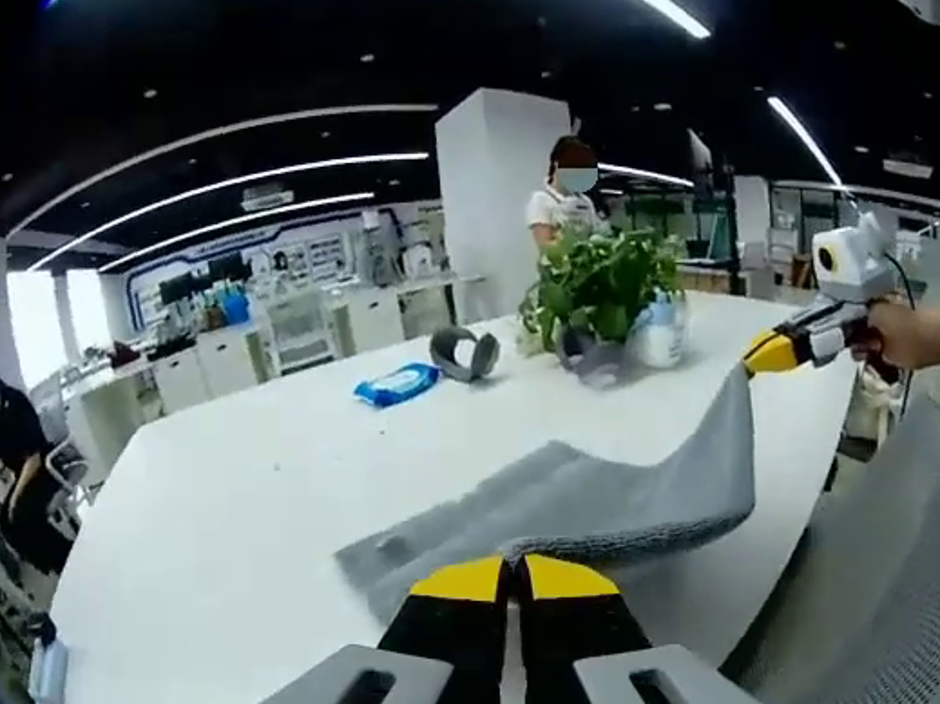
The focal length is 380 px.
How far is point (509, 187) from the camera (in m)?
3.24
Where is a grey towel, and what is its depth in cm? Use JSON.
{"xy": [567, 504], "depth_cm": 40.6}
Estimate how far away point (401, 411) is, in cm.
70.9
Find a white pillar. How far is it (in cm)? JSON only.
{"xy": [495, 140], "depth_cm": 306.0}
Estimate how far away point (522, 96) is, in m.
3.06
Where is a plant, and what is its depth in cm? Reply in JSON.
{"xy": [600, 281], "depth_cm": 77.4}
